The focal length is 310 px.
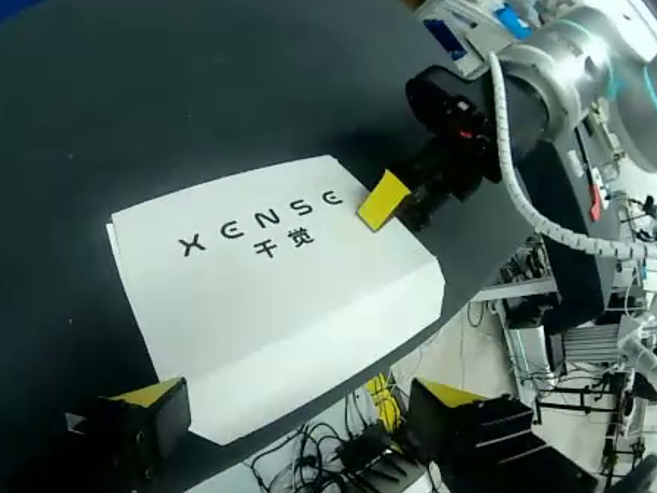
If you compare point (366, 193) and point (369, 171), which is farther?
point (369, 171)

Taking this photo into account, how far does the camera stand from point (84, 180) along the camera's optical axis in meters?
0.21

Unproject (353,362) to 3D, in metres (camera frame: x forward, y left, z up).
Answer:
(0.174, -0.016, -0.068)

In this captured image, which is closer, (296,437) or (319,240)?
(319,240)

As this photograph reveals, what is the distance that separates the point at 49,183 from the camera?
19.2cm

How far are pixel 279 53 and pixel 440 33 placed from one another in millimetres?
2139

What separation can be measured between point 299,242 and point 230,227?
46 mm

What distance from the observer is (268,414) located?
14.5cm

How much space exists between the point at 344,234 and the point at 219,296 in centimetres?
9.3

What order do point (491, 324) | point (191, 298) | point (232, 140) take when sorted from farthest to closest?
point (491, 324) → point (232, 140) → point (191, 298)

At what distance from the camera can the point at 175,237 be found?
17.8 centimetres

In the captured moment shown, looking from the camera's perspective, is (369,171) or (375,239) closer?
(375,239)

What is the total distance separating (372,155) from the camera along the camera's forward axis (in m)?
0.36

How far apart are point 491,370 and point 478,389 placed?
0.16m

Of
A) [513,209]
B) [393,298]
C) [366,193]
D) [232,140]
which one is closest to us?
[393,298]

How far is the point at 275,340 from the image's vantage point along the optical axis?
5.98 inches

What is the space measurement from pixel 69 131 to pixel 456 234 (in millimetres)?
470

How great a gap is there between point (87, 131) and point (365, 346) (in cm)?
31.1

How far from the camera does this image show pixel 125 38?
25.5 cm

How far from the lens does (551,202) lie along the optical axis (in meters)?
0.83

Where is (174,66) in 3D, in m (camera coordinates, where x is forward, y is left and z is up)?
(0.275, 0.165, 0.208)

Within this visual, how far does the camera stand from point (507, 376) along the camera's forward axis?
1534mm

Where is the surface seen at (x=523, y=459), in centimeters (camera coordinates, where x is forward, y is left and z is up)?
(5.1, -5.0, -5.0)
